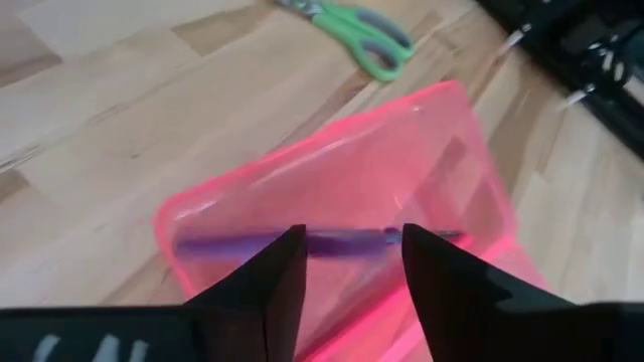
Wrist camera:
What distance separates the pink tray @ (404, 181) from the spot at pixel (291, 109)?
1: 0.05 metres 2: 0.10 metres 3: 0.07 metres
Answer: 2
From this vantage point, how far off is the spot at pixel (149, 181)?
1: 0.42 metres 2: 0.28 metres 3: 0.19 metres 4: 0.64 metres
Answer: 3
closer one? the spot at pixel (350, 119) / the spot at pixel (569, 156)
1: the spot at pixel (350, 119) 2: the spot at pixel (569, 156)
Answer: 1
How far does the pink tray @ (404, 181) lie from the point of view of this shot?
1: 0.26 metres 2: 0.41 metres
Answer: 1
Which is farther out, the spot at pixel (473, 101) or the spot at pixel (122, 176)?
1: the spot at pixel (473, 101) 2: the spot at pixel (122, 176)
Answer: 1
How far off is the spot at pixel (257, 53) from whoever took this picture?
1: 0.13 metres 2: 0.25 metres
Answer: 2
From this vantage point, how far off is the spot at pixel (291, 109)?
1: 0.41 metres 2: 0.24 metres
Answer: 2
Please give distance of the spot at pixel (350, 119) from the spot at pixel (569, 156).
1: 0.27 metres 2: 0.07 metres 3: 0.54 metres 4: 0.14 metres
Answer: 1
